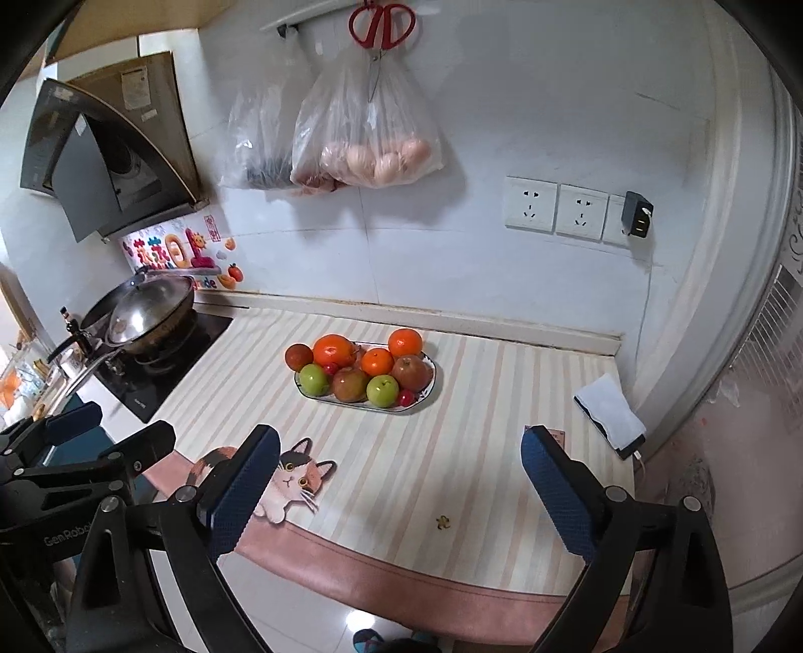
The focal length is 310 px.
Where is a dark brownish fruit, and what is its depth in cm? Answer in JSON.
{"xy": [350, 382], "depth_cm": 51.4}
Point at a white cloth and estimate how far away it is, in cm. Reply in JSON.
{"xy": [600, 398], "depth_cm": 46.9}
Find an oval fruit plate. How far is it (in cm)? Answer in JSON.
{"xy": [425, 393], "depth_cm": 52.9}
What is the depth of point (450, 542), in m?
0.35
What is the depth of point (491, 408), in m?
0.51
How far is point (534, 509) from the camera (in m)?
0.37
